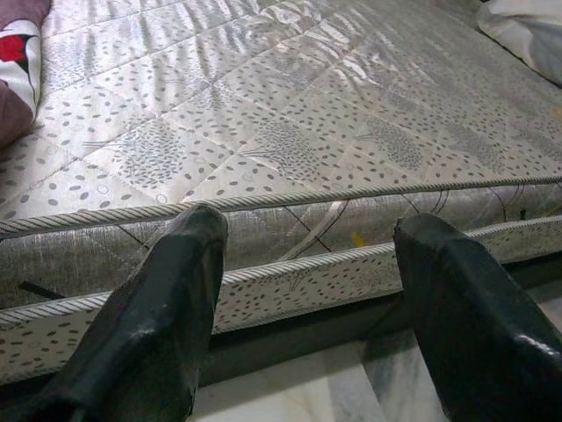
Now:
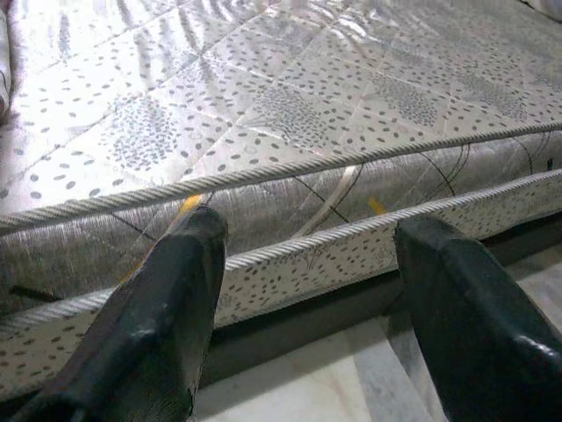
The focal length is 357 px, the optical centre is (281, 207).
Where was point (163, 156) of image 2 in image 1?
[169, 177]
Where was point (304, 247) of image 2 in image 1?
[287, 270]
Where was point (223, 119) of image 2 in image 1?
[226, 146]
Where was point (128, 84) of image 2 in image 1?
[143, 106]
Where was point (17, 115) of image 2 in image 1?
[41, 126]
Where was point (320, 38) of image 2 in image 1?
[323, 77]
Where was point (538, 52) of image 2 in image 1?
[524, 108]
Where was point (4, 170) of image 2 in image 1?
[27, 177]
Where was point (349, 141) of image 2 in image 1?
[339, 177]
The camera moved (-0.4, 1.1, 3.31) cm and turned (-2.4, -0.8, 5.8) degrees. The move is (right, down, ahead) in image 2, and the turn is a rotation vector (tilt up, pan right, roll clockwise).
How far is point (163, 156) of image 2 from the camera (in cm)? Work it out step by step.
Same point in image 1: (169, 177)
Lens distortion: small
With the camera's turn undone = (169, 177) rotated by (2.4, 0.8, -5.8) degrees = (171, 173)
Shift in y = 173 − 156 = 17 px
Pixels from centre = 173 − 207 = -34 px
Depth = (focal length × move down − pixels from centre × move ahead) ÷ shift = (357 × 1.1 − (-34) × 3.31) ÷ 17 = (392.7 − (-112.54)) ÷ 17 = 505.24 ÷ 17 = 29.7 cm
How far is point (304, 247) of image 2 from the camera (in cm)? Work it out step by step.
Same point in image 1: (287, 270)
Lens distortion: small
With the camera's turn undone = (287, 270) rotated by (2.4, 0.8, -5.8) degrees = (297, 254)
Shift in x = 297 − 304 = -7 px, too small to triangulate
Depth ≈ 33.8 cm
